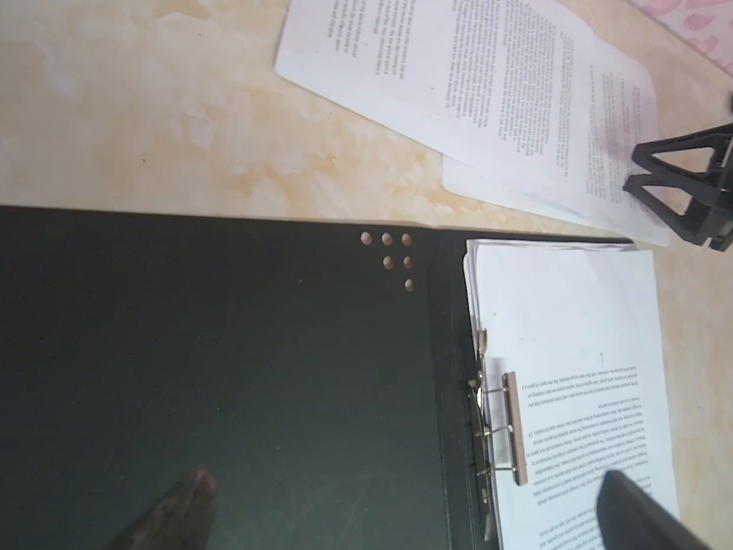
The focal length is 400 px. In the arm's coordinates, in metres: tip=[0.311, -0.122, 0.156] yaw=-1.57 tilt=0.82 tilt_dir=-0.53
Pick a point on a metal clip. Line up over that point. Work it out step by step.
Metal clip: pixel (512, 428)
Going straight down, the gripper lands at: (273, 421)
Error right in the picture ≈ 0.156 m
Error up in the picture ≈ -0.013 m
Picture right, in the arm's axes = (cos(yaw), sin(yaw)) = (cos(-1.57), sin(-1.57)) = (0.001, -1.000)
Picture up, in the arm's axes = (-sin(yaw), cos(yaw)) = (1.000, 0.001)
Move = error right × picture right + error up × picture up = 0.156 × (0.001, -1.000) + (-0.013) × (1.000, 0.001) = (-0.013, -0.156) m
Target = tip + move = (0.311, -0.122) + (-0.013, -0.156) = (0.298, -0.278) m
Length of the move = √((-0.013)² + (-0.156)²) = 0.157 m
Already lined up (within 0.02 m)? 0.157 ≥ 0.02, so no
